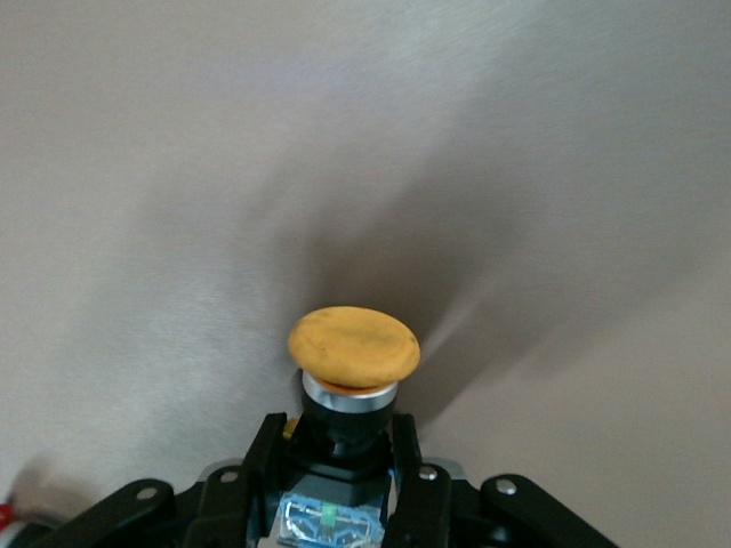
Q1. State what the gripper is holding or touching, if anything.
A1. The gripper is holding a button with a yellow cap and a black body between its fingers.

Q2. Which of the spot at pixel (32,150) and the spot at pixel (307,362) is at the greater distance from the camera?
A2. the spot at pixel (32,150)

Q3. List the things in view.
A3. Yellow-capped button, black gripper fingers, plain grey surface

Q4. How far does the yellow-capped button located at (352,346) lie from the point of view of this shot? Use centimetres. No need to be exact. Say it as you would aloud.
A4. thirteen centimetres

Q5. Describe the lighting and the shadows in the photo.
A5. The lighting is dim and uneven, with soft dark shadows spreading across the grey surface.

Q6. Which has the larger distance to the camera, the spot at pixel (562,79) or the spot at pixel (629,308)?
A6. the spot at pixel (629,308)

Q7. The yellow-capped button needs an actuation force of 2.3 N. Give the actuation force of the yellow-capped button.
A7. 2.3 N

